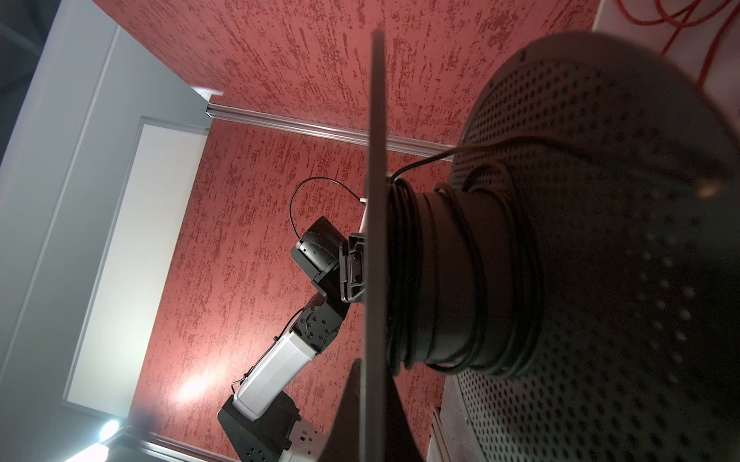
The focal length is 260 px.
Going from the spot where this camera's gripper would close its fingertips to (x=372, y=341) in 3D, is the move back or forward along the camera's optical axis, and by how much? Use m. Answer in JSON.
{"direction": "back", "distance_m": 0.038}

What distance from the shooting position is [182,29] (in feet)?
1.874

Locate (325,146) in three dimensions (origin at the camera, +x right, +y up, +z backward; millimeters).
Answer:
(-140, 252, -901)

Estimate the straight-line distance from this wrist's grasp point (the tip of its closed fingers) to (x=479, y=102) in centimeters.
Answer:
13.8

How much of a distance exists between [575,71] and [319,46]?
57.2 centimetres

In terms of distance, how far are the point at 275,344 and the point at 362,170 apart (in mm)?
601

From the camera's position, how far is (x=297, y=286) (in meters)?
0.846

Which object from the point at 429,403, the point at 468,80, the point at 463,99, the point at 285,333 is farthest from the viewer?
the point at 429,403

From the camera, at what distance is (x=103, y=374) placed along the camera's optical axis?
34.46 inches

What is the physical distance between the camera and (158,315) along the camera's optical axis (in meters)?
0.867

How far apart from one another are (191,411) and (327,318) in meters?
0.809

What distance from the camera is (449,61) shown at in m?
0.510

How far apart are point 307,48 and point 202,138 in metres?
0.609

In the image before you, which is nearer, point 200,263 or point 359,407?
point 359,407

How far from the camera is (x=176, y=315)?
2.830 ft

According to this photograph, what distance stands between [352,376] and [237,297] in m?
0.896

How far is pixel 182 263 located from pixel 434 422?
917mm

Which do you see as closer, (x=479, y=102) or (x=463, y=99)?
(x=479, y=102)

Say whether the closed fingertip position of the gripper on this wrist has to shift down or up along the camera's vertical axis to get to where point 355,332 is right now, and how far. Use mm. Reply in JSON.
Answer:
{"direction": "down", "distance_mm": 265}

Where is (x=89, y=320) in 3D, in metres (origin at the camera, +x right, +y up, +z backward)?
(-0.951, -0.312, -0.897)

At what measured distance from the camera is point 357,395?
0.072 metres

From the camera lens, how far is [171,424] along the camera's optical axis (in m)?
0.825

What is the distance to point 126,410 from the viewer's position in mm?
857

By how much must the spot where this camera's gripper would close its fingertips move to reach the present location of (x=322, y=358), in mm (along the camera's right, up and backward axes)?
(-134, -339, -711)

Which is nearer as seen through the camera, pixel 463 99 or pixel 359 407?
pixel 359 407

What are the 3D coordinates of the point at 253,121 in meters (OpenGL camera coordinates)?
(-0.390, 0.336, -0.909)

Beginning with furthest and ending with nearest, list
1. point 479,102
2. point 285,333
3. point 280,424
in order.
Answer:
point 280,424 → point 285,333 → point 479,102
